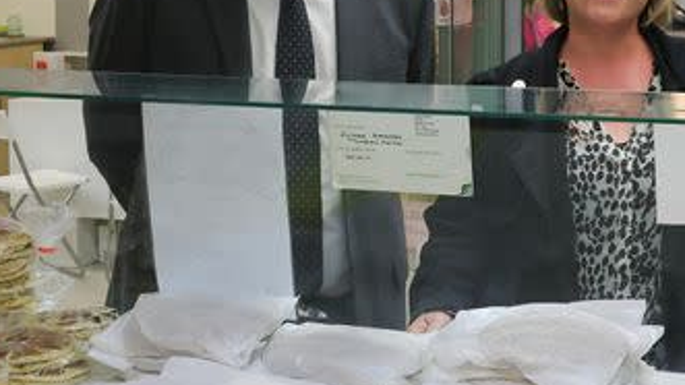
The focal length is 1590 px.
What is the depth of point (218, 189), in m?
2.531
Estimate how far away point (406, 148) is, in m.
2.320
